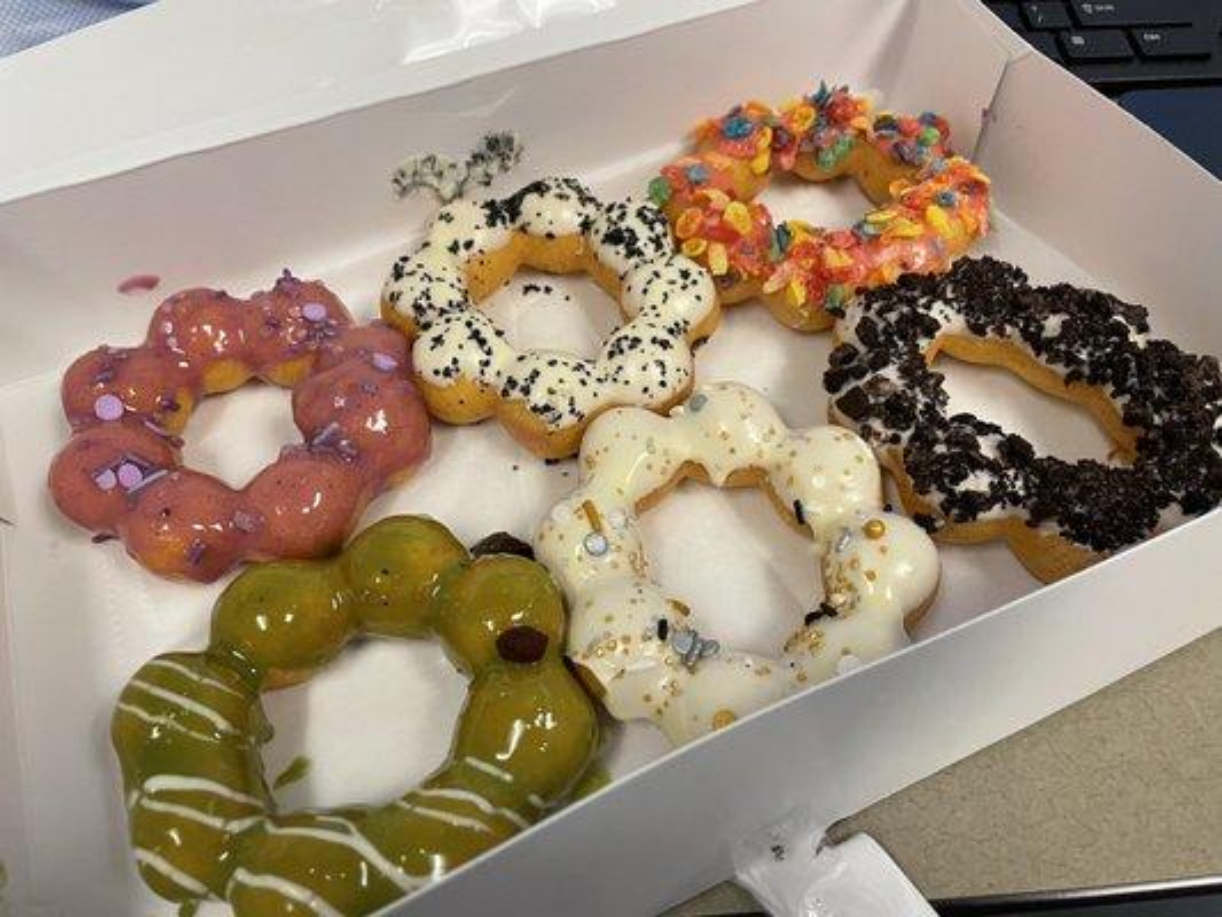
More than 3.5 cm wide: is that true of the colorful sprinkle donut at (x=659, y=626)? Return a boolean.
True

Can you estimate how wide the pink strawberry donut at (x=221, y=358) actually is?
Around 8.9 cm

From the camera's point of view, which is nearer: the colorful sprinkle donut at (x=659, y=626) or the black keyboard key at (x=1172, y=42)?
The colorful sprinkle donut

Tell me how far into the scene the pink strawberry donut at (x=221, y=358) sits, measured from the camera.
Around 47.8 cm

